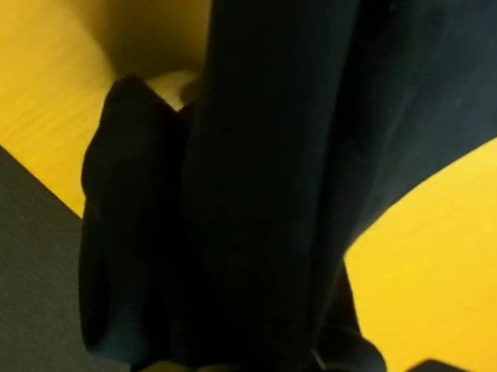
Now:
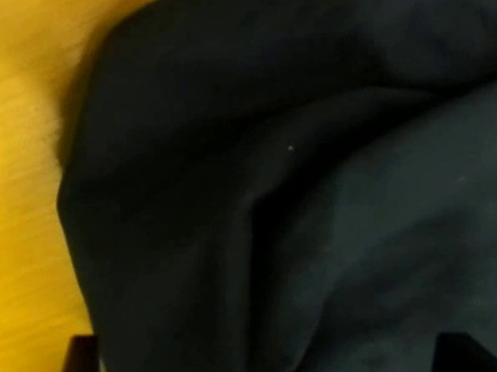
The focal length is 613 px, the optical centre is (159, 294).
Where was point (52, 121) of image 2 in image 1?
out of view
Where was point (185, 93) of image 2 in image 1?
out of view
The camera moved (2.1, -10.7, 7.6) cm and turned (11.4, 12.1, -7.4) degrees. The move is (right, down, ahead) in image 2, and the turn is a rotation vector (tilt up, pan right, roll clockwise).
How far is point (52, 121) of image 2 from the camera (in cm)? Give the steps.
Match in image 1: out of view, so can't triangulate
Estimated depth ≈ 22.3 cm
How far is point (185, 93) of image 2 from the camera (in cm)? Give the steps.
Match in image 1: out of view, so can't triangulate
Estimated depth ≈ 21.2 cm
